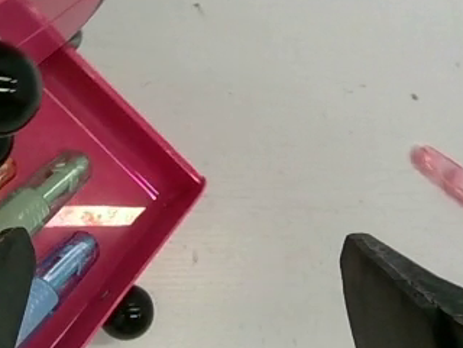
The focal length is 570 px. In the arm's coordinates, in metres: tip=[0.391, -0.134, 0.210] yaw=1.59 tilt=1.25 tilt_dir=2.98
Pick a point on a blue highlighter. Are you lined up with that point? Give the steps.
Blue highlighter: pixel (62, 268)
Where the gripper would land if lowered straight down: (46, 303)
Error right in the picture ≈ 0.007 m
Error up in the picture ≈ 0.018 m
Picture right, in the arm's axes = (cos(yaw), sin(yaw)) = (cos(1.59), sin(1.59)) = (-0.019, 1.000)
Picture up, in the arm's axes = (-sin(yaw), cos(yaw)) = (-1.000, -0.019)
Move = error right · picture right + error up · picture up = 0.007 · (-0.019, 1.000) + 0.018 · (-1.000, -0.019) = (-0.018, 0.007) m
Goal = tip + move = (0.391, -0.134) + (-0.018, 0.007) = (0.373, -0.127) m
Distance to move = √((-0.018)² + 0.007²) = 0.019 m
Lined up (within 0.02 m)? 0.019 < 0.02, so yes
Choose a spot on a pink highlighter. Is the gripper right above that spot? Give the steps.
Pink highlighter: pixel (433, 164)
Where the gripper would land if lowered straight down: (46, 303)
Error right in the picture ≈ 0.305 m
Error up in the picture ≈ 0.128 m
Picture right, in the arm's axes = (cos(yaw), sin(yaw)) = (cos(1.59), sin(1.59)) = (-0.019, 1.000)
Picture up, in the arm's axes = (-sin(yaw), cos(yaw)) = (-1.000, -0.019)
Move = error right · picture right + error up · picture up = 0.305 · (-0.019, 1.000) + 0.128 · (-1.000, -0.019) = (-0.134, 0.303) m
Goal = tip + move = (0.391, -0.134) + (-0.134, 0.303) = (0.257, 0.169) m
Distance to move = √((-0.134)² + 0.303²) = 0.331 m
Lined up (within 0.02 m)? 0.331 ≥ 0.02, so no
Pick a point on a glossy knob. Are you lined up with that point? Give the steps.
Glossy knob: pixel (126, 324)
Where the gripper would land if lowered straight down: (46, 303)
Error right in the picture ≈ 0.042 m
Error up in the picture ≈ -0.009 m
Picture right, in the arm's axes = (cos(yaw), sin(yaw)) = (cos(1.59), sin(1.59)) = (-0.019, 1.000)
Picture up, in the arm's axes = (-sin(yaw), cos(yaw)) = (-1.000, -0.019)
Move = error right · picture right + error up · picture up = 0.042 · (-0.019, 1.000) + (-0.009) · (-1.000, -0.019) = (0.008, 0.042) m
Goal = tip + move = (0.391, -0.134) + (0.008, 0.042) = (0.399, -0.092) m
Distance to move = √(0.008² + 0.042²) = 0.043 m
Lined up (within 0.02 m)? 0.043 ≥ 0.02, so no
